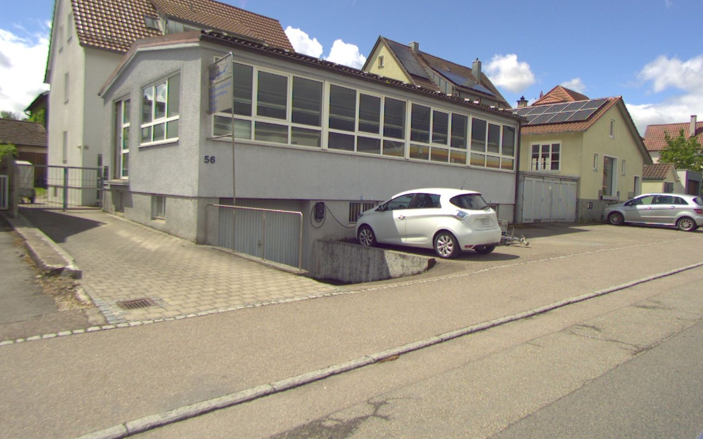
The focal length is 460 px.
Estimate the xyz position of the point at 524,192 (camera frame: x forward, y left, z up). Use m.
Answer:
(19.52, -7.30, 1.11)

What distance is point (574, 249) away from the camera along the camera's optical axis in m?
12.2

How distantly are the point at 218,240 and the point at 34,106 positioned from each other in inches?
1856

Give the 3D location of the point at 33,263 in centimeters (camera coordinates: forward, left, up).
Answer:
(684, 470, -62)

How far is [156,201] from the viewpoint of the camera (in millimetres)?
13002

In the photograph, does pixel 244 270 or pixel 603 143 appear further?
pixel 603 143

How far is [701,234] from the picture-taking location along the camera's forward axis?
18.1 m

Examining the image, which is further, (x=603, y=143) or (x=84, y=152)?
(x=603, y=143)

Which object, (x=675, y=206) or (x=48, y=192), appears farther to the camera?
(x=48, y=192)

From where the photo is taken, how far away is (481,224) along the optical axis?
10310 mm

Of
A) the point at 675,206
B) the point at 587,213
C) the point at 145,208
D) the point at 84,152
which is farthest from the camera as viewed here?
the point at 587,213

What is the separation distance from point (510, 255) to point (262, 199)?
6.30m

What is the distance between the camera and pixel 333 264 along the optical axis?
12.2 m

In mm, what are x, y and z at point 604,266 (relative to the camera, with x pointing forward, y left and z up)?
(10075, -5455, -975)

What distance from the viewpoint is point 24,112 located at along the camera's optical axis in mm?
50606

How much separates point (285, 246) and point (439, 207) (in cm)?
441

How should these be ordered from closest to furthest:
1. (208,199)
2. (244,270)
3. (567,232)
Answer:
(244,270) < (208,199) < (567,232)

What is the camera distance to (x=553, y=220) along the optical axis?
2115 centimetres

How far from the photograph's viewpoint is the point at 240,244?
11.7 meters

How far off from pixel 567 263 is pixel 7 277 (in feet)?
32.5

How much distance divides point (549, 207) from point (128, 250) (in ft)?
58.4

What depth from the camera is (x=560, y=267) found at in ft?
30.8

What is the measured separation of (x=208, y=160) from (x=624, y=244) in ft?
38.9
